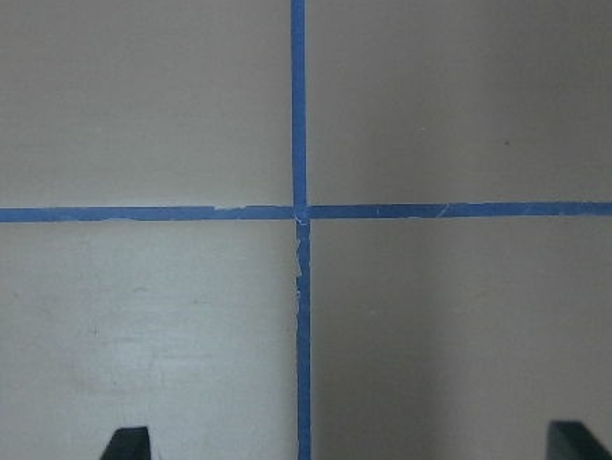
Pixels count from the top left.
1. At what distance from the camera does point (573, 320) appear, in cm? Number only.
48.5
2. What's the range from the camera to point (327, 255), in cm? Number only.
47.6
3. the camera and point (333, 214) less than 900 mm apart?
yes
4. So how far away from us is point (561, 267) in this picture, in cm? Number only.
48.2
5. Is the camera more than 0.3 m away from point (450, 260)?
yes
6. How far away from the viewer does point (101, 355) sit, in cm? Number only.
47.5
